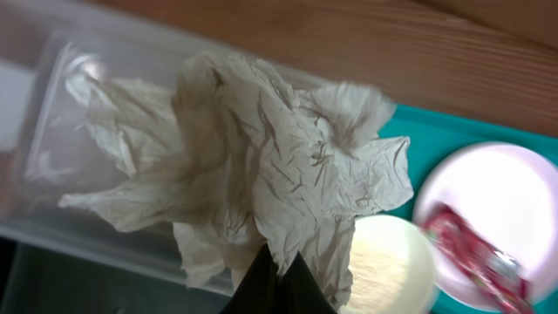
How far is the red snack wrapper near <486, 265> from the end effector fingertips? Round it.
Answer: 33 centimetres
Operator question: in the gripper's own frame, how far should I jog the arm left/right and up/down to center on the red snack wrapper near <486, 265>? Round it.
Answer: right 23 centimetres; down 17 centimetres
